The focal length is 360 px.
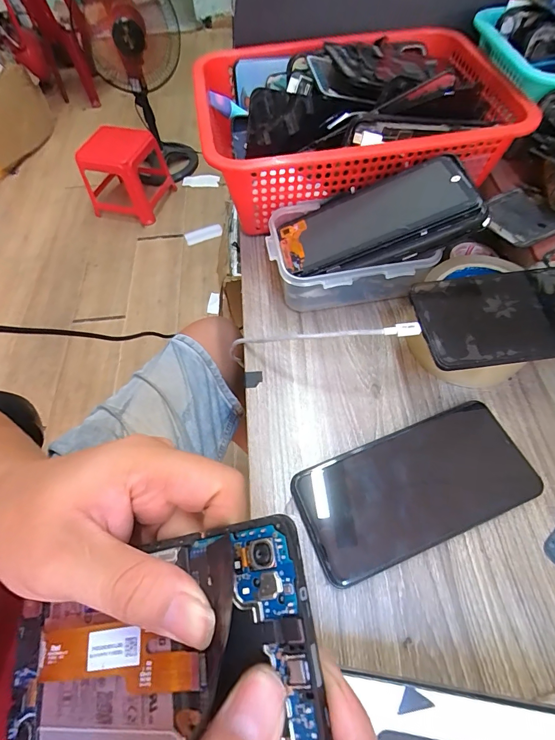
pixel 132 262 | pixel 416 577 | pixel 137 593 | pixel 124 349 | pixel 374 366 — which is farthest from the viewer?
pixel 132 262

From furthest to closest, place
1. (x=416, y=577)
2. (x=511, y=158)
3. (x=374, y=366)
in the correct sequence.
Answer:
(x=511, y=158), (x=374, y=366), (x=416, y=577)

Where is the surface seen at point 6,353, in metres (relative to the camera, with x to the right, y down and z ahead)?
(-0.884, -0.052, 1.183)

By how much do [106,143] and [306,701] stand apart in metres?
1.72

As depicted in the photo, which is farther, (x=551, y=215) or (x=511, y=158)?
(x=511, y=158)

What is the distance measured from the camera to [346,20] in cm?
37.4

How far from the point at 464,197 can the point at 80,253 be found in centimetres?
161.2

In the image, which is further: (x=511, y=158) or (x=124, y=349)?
(x=124, y=349)

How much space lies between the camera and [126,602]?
132 mm

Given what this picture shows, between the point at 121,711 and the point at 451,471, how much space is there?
222 mm

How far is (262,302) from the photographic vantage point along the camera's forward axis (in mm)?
350

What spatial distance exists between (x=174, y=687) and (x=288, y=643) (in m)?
0.05

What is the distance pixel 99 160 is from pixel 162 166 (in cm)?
31.4

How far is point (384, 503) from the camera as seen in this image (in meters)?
0.24

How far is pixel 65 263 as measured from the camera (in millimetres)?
1491

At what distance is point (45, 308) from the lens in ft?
4.43

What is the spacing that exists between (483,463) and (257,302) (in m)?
0.23

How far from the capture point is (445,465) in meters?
0.25

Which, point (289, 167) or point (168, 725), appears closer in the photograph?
point (168, 725)

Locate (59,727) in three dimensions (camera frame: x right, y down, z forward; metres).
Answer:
(-0.093, 0.153, 0.155)

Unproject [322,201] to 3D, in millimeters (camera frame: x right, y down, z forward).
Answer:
(42, -158, 339)

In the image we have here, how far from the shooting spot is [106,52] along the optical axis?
1.63 metres

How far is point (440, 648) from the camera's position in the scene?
21.5cm
